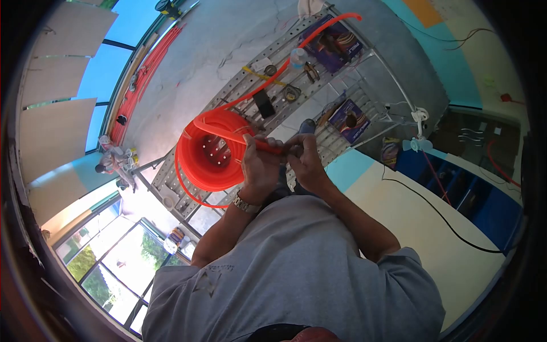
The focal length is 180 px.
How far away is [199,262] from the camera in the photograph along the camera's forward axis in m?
0.380

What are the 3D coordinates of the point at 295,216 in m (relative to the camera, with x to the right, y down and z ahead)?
(0.058, 0.090, 0.360)

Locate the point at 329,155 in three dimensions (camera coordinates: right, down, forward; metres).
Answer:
(0.505, -0.150, 1.365)

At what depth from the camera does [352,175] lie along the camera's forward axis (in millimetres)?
1653

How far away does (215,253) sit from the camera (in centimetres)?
38.8

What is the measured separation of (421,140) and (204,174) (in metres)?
1.310

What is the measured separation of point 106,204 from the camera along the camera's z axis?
2.824 m

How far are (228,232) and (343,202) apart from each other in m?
0.276

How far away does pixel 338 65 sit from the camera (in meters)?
0.715

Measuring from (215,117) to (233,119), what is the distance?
88mm

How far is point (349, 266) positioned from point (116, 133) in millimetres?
4395

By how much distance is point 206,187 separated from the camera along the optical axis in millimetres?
845

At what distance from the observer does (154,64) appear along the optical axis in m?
2.328

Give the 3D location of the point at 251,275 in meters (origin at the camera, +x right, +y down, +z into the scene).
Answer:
(-0.024, 0.148, 0.222)

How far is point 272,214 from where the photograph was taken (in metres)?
0.397

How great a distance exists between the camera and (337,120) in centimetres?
118.8

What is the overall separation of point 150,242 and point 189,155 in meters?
3.994
